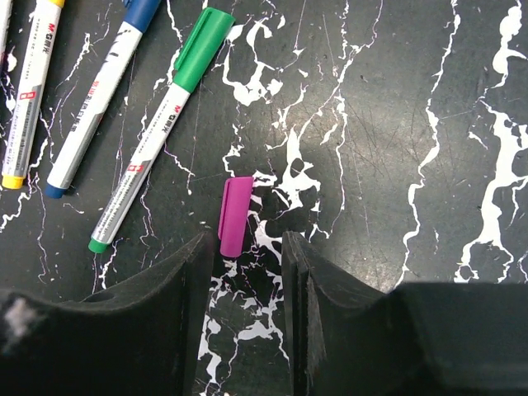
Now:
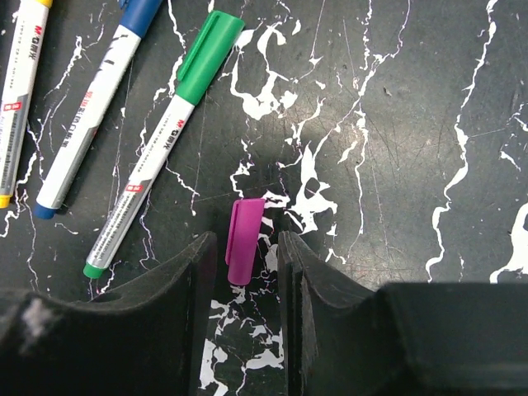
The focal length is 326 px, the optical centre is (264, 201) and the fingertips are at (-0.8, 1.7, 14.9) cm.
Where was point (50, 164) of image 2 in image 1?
[60, 148]
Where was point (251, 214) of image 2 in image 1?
[241, 192]
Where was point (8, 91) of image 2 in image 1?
[24, 82]
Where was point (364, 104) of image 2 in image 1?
[343, 90]
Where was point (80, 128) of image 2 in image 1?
[87, 114]
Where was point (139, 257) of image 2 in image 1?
[140, 234]
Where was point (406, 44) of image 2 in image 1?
[380, 36]
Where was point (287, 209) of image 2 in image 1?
[274, 187]
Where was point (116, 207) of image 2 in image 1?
[119, 186]
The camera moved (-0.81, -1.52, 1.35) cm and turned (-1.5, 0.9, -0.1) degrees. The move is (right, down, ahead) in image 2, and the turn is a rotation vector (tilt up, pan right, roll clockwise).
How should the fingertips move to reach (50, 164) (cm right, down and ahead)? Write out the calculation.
In image 1: (60, 148)
Lens distortion: small
Without the rotation = (60, 148) rotated by (1.5, -0.9, 0.1) degrees = (52, 138)
Parallax in y = 138 − 164 = -26 px
Pixels from centre = 138 − 201 = -63 px
Depth = (focal length × move down − pixels from centre × move ahead) / parallax = (326 × (-1.52) − (-63) × 1.35) / (-26) = (-495.52 − (-85.05)) / (-26) = -410.47 / (-26) = 15.8 cm
Right of the camera = (x − centre x) × depth / focal length = (50 − 264) × 15.8 / 326 = -10.4 cm
Down from the camera = (y − centre y) × depth / focal length = (164 − 201) × 15.8 / 326 = -1.8 cm
Offset = (right, down, depth) − fingertips = (-10.4, -1.8, 15.8) − (-0.8, 1.7, 14.9) = (-9.6, -3.5, 0.9) cm
Between the fingers? no
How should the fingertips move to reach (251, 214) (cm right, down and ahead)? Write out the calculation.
In image 1: (241, 192)
Lens distortion: small
Without the rotation = (241, 192) rotated by (1.5, -0.9, 0.1) degrees = (236, 183)
Parallax in y = 183 − 214 = -31 px
Pixels from centre = 183 − 201 = -18 px
Depth = (focal length × move down − pixels from centre × move ahead) / parallax = (326 × (-1.52) − (-18) × 1.35) / (-31) = (-495.52 − (-24.3)) / (-31) = -471.22 / (-31) = 15.2 cm
Right of the camera = (x − centre x) × depth / focal length = (251 − 264) × 15.2 / 326 = -0.6 cm
Down from the camera = (y − centre y) × depth / focal length = (214 − 201) × 15.2 / 326 = 0.6 cm
Offset = (right, down, depth) − fingertips = (-0.6, 0.6, 15.2) − (-0.8, 1.7, 14.9) = (0.2, -1.1, 0.3) cm
Between the fingers? maybe
